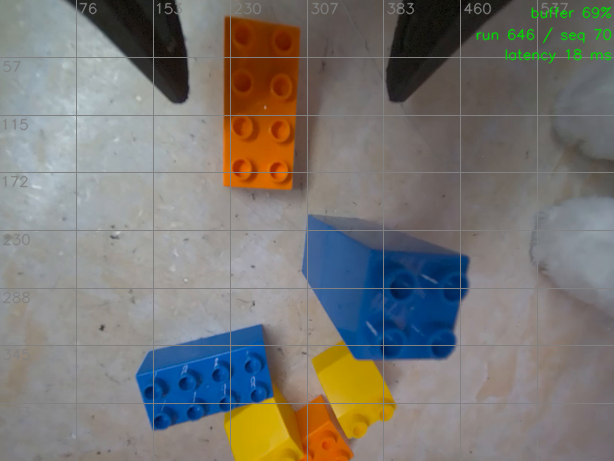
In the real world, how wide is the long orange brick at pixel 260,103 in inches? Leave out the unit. 1.2
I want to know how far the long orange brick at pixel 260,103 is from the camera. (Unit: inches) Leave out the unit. 4.5
